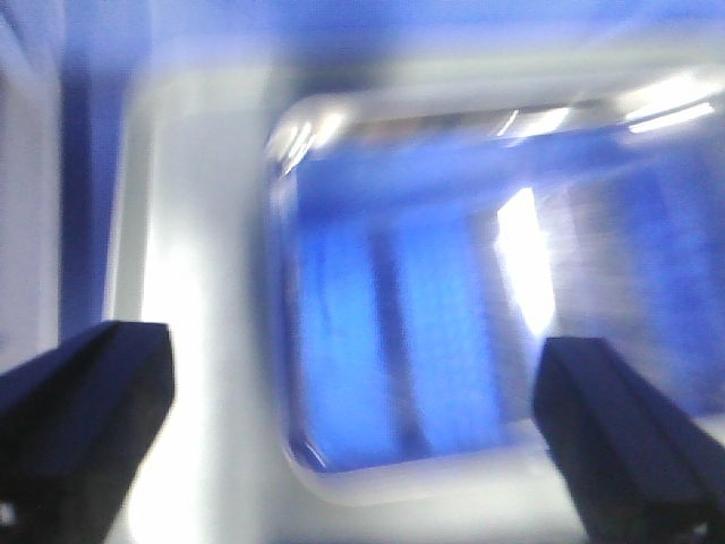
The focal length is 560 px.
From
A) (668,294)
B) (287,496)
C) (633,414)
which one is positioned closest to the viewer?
(633,414)

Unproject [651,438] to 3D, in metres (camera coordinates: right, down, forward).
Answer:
(0.046, 0.029, 0.085)

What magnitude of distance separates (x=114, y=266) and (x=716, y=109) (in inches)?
12.54

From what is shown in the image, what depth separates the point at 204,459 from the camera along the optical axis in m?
0.234

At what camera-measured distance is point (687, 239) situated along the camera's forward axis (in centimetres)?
29.0

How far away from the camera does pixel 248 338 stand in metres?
0.246

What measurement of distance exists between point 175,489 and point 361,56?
22.2cm

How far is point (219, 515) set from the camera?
0.242 metres

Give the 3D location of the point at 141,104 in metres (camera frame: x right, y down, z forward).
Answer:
(-0.103, -0.071, 0.279)

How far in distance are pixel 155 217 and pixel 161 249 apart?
15 millimetres

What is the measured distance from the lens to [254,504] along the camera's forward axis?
0.796ft

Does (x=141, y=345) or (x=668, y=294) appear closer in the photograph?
(x=141, y=345)

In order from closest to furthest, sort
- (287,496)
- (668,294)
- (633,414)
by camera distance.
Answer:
(633,414) < (287,496) < (668,294)

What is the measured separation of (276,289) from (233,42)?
0.128 metres

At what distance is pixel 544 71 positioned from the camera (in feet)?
1.019

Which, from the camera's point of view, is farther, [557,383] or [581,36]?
[581,36]

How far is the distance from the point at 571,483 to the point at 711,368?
205mm

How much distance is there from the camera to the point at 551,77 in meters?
0.312

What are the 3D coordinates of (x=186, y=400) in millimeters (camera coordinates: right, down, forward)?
(-73, 69, 254)

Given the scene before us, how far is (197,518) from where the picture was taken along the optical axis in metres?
0.240

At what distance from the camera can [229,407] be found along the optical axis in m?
0.235

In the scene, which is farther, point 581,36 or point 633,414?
point 581,36
